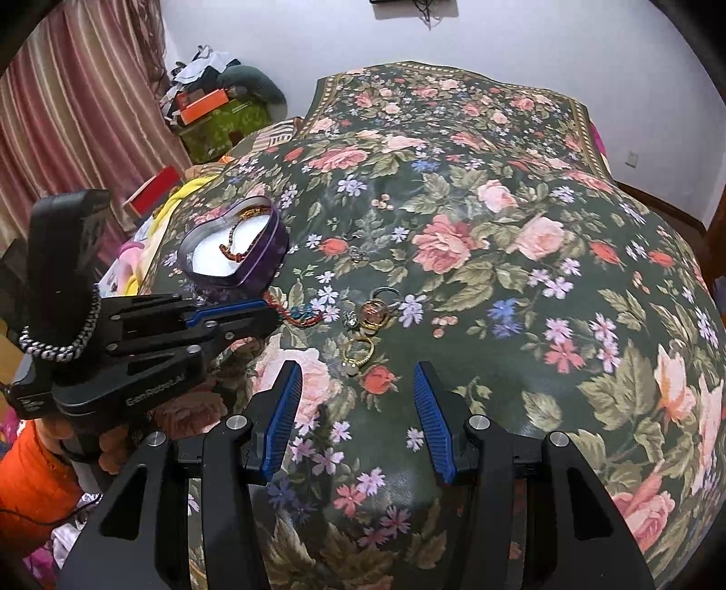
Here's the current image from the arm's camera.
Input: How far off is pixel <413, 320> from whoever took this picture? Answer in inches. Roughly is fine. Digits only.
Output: 6
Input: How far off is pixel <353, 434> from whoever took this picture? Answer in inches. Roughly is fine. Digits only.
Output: 5
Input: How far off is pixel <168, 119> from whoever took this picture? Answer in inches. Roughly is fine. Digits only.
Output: 48
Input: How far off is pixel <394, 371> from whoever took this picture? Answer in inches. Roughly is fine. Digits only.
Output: 6
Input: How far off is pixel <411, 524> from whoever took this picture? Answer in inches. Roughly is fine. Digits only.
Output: 3
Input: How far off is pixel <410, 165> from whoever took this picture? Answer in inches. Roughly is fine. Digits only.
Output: 9
